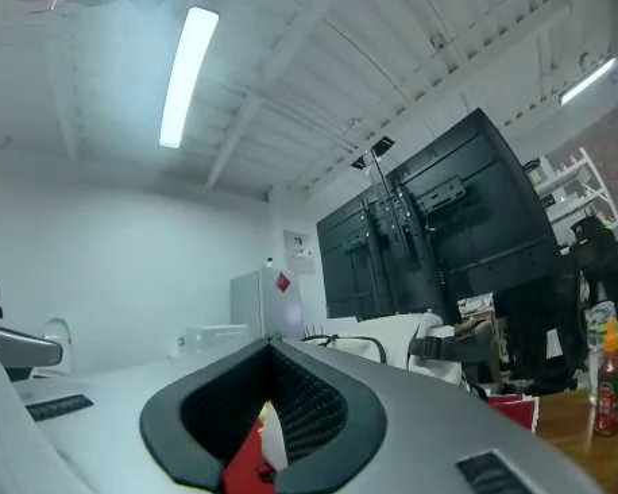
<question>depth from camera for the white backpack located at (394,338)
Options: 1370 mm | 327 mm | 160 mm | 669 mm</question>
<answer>327 mm</answer>
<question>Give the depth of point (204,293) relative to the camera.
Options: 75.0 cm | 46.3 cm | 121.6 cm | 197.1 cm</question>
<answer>197.1 cm</answer>
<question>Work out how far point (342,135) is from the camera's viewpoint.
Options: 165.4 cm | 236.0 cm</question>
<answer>236.0 cm</answer>
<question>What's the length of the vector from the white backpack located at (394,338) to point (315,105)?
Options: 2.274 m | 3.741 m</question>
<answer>2.274 m</answer>
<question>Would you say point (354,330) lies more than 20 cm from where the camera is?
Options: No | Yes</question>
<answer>Yes</answer>
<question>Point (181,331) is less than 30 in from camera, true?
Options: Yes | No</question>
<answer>No</answer>
